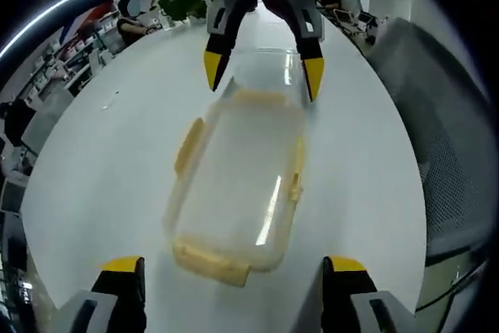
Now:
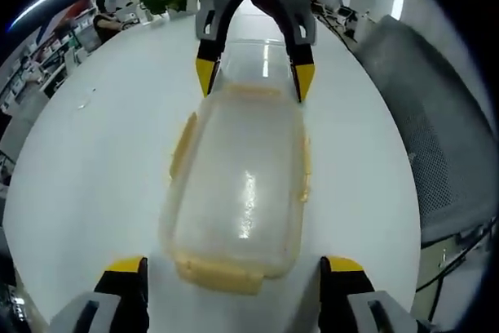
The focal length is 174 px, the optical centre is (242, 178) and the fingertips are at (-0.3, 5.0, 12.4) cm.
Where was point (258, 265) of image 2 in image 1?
[246, 257]
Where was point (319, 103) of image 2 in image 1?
[329, 106]
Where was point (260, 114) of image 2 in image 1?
[265, 118]
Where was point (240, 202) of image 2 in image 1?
[238, 199]
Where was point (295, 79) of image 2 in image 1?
[306, 78]
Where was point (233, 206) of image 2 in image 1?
[231, 203]
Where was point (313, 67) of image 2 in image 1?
[322, 62]
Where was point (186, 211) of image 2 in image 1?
[188, 206]
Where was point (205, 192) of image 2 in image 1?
[207, 189]
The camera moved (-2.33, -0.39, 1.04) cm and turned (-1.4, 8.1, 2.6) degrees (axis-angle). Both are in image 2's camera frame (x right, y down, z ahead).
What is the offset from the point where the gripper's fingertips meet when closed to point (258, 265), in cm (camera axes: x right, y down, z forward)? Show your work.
In image 1: (246, 257)
Lens distortion: small
With the camera's turn undone = (246, 257) rotated by (1.4, -8.1, -2.6) degrees = (225, 253)
Disparity in x = 225 - 258 = -33 px
Pixels from centre = 225 - 242 = -17 px
Depth = (focal length * move right - pixels from centre * move ahead) / disparity = (174 * (-2.33) - (-17) * 1.04) / (-33) = (-405.42 - (-17.68)) / (-33) = -387.74 / (-33) = 11.7 cm
Right of the camera ~ 1.2 cm
Down from the camera ~ 6.5 cm
Offset = (right, down, depth) - fingertips = (1.2, 6.5, 11.7) - (-0.3, 5.0, 12.4) = (1.5, 1.5, -0.7) cm
Between the fingers? maybe
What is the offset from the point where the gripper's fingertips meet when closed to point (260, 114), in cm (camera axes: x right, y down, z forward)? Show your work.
In image 1: (265, 118)
Lens distortion: small
With the camera's turn undone = (265, 118) rotated by (1.4, -8.1, -2.6) degrees = (238, 113)
Disparity in x = 238 - 260 = -22 px
Pixels from centre = 238 - 242 = -4 px
Depth = (focal length * move right - pixels from centre * move ahead) / disparity = (174 * (-2.33) - (-4) * 1.04) / (-22) = (-405.42 - (-4.16)) / (-22) = -401.26 / (-22) = 18.2 cm
Right of the camera ~ 2.0 cm
Down from the camera ~ -7.0 cm
Offset = (right, down, depth) - fingertips = (2.0, -7.0, 18.2) - (-0.3, 5.0, 12.4) = (2.3, -12.0, 5.8) cm
Between the fingers? no
